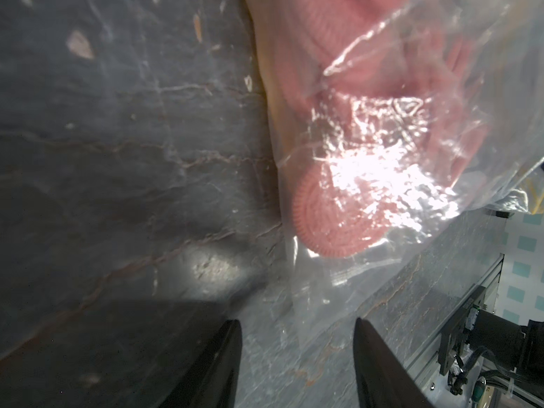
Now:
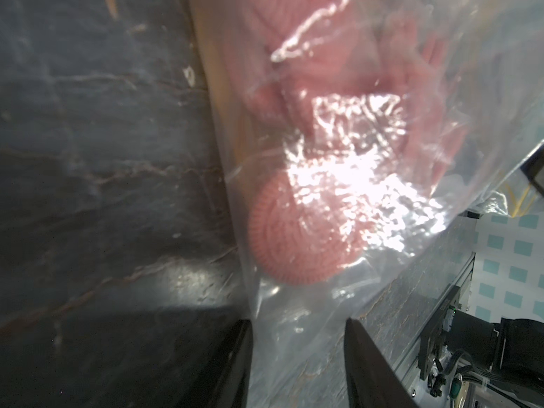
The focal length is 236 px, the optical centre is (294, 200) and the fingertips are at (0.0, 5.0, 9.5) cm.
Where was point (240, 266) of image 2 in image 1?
[283, 238]
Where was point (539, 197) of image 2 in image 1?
out of view
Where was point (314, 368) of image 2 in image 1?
[338, 342]
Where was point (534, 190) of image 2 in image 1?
out of view
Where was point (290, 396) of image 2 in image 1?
[317, 363]
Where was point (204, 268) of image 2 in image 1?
[253, 240]
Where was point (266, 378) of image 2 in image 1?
[299, 341]
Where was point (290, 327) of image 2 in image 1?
[319, 297]
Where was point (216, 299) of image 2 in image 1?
[261, 267]
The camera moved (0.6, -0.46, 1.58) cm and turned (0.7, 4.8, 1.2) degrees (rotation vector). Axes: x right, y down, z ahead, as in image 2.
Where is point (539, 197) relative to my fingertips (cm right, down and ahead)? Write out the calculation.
In image 1: out of view, so can't triangulate
Depth by eye ≈ 13.9 cm
Right of the camera = (x − centre x) × depth / focal length = (539 − 294) × 13.9 / 236 = 14.4 cm
Down from the camera = (y − centre y) × depth / focal length = (197 − 200) × 13.9 / 236 = -0.2 cm
Offset = (right, down, depth) − fingertips = (14.4, -0.2, 13.9) − (0.0, 5.0, 9.5) = (14.4, -5.2, 4.4) cm
If I closed now, would that point be between the fingertips? no
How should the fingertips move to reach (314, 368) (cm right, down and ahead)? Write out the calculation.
In image 1: (338, 342)
Lens distortion: small
Without the rotation = (338, 342) rotated by (-0.7, -4.8, -1.2) degrees = (321, 343)
Parallax in y = 343 − 368 = -25 px
Pixels from centre = 343 − 200 = 143 px
Depth = (focal length × move down − pixels from centre × move ahead) / parallax = (236 × (-0.46) − 143 × 1.58) / (-25) = (-108.56 − 225.94) / (-25) = -334.5 / (-25) = 13.4 cm
Right of the camera ≈ 1.1 cm
Down from the camera ≈ 8.9 cm
Offset = (right, down, depth) − fingertips = (1.1, 8.9, 13.4) − (0.0, 5.0, 9.5) = (1.1, 3.9, 3.9) cm
If I closed now, would that point be between the fingertips? no
